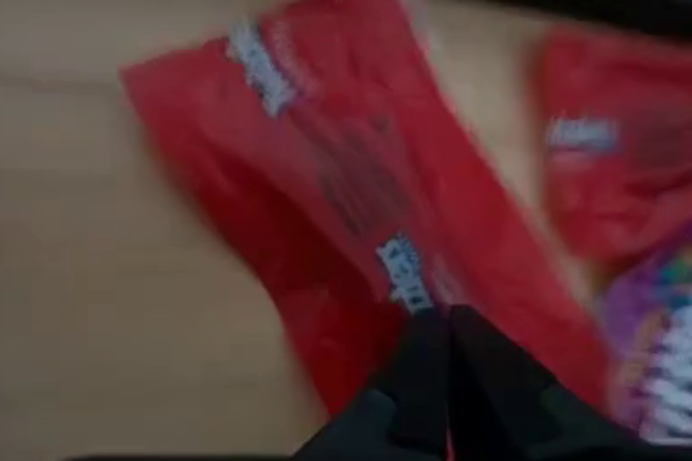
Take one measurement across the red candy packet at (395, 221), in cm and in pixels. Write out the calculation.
Real span ≈ 5.3 cm
Edge pixels: (268, 292), (487, 170)
Span in the image = √((487 - 268)² + (292 - 170)²) = 251 px
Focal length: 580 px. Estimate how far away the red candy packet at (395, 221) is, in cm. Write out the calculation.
Depth = focal length · real span / span in the image = 580 · 5.3 / 251 = 12.2 cm
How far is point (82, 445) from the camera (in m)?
0.095
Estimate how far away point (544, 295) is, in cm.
12.3
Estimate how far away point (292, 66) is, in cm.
11.5
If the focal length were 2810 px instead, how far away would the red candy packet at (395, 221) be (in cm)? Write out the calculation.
Depth = focal length · real span / span in the image = 2810 · 5.3 / 251 = 59.3 cm
